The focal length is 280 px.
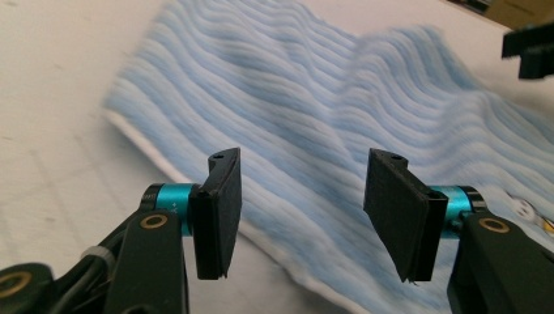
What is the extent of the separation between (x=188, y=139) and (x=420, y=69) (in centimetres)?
20.0

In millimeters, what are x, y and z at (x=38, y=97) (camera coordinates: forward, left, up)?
(168, 142, 36)

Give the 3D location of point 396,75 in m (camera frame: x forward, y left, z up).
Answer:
(0.234, -0.099, 0.068)

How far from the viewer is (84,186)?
0.14 meters

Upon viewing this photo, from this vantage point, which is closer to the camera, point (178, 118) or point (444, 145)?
point (178, 118)

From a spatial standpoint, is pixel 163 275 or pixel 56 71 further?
pixel 56 71

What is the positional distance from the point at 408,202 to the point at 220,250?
0.05 m

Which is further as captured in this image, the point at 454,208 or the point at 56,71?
the point at 56,71

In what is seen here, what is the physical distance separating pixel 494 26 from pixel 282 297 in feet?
1.65

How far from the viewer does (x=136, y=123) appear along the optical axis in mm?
153

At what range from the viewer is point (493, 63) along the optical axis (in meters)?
0.32

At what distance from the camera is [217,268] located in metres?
0.07

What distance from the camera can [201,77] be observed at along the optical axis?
192 millimetres

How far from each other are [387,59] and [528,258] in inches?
8.37

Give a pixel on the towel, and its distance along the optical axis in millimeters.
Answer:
(314, 111), 183 millimeters

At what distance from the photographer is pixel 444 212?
7.0 centimetres

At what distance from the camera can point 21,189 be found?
129mm

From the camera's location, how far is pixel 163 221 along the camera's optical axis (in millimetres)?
65
